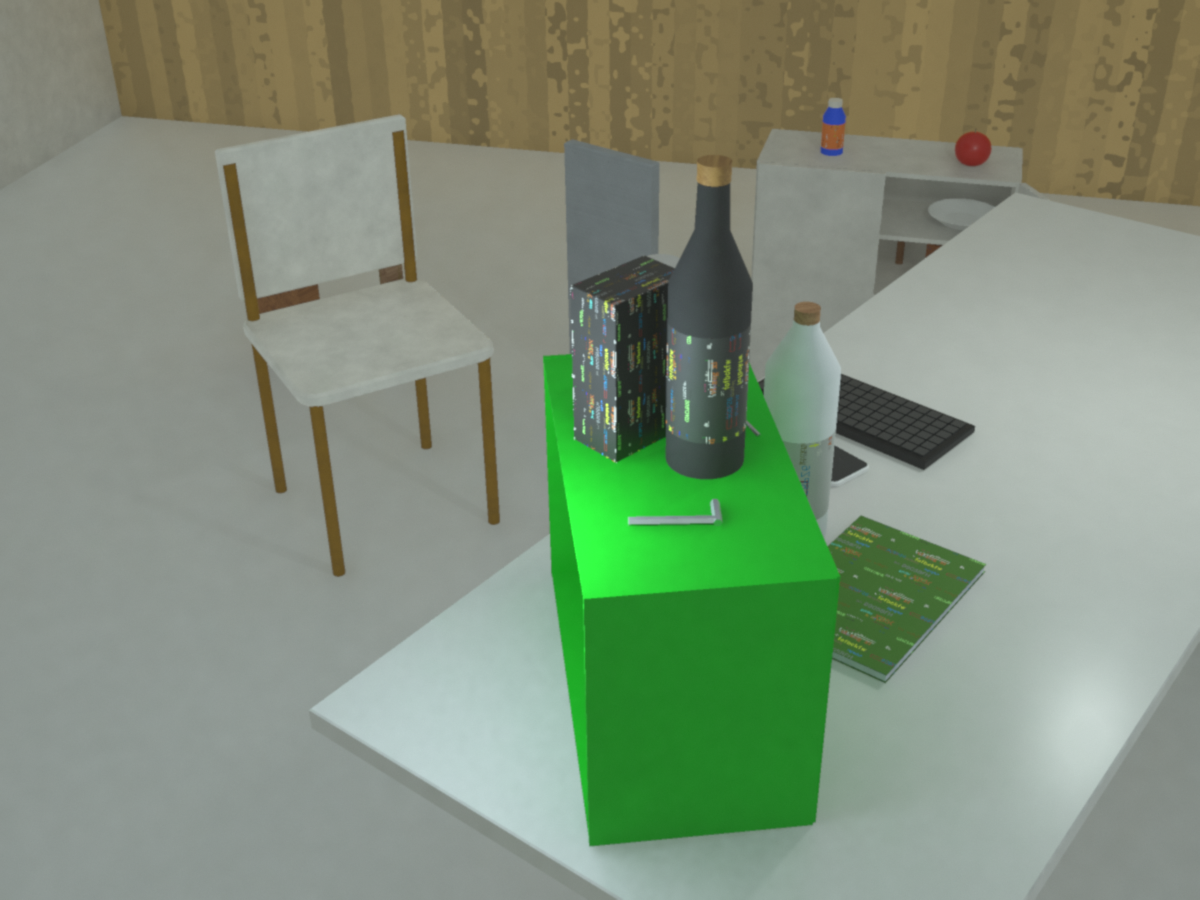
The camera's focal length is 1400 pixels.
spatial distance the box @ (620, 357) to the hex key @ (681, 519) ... 0.5 feet
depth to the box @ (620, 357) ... 4.3 feet
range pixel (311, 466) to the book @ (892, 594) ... 6.9 feet
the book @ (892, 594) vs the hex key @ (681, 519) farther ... the book
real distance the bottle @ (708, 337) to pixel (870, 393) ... 2.7 feet
